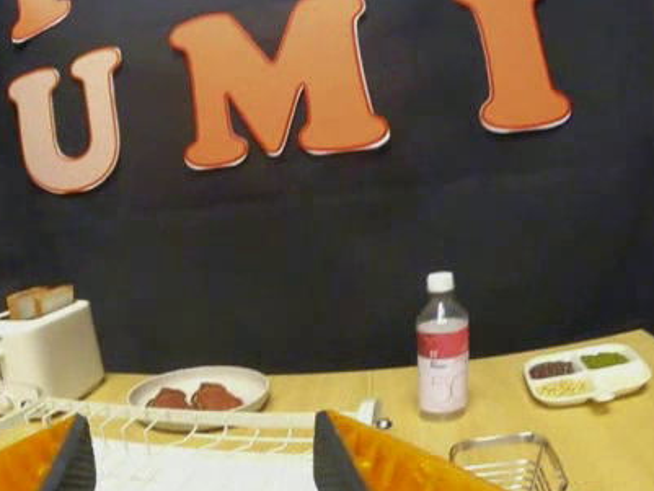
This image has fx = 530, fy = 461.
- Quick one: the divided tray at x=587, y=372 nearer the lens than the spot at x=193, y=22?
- yes
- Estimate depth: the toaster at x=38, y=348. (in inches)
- 23.4 inches
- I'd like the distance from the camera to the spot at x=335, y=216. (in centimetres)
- 82.8 centimetres
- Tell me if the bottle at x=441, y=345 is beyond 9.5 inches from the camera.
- yes
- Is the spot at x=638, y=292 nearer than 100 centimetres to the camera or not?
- yes
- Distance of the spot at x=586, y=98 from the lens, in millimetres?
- 745 millimetres
